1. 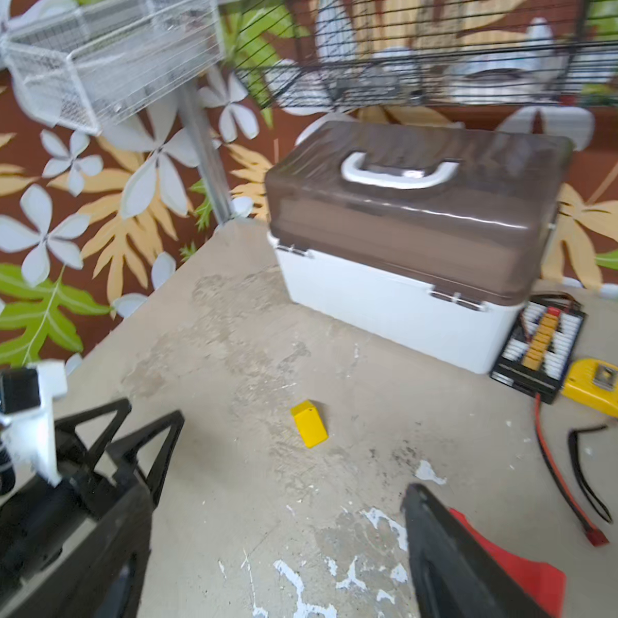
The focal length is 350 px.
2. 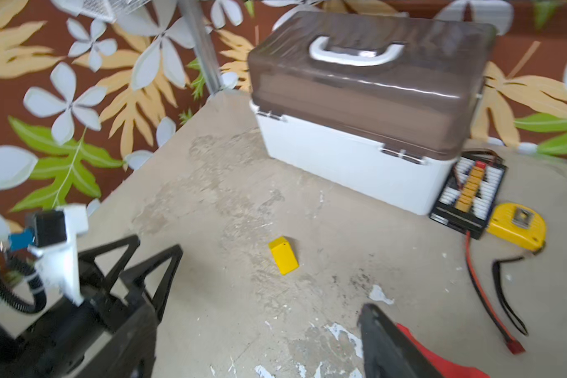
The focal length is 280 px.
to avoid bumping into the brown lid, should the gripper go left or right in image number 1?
left
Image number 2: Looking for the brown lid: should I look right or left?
right
